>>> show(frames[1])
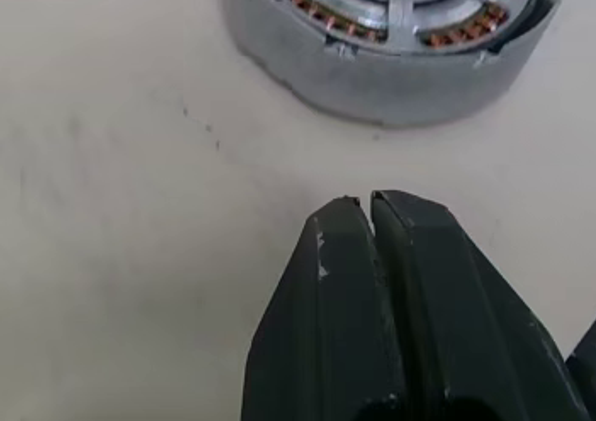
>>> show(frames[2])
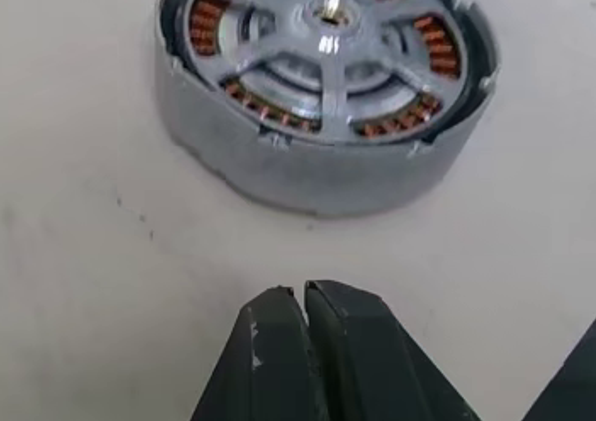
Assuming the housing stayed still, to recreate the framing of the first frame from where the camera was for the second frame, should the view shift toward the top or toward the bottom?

toward the bottom

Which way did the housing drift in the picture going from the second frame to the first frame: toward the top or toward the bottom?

toward the top

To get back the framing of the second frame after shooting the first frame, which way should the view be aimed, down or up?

up

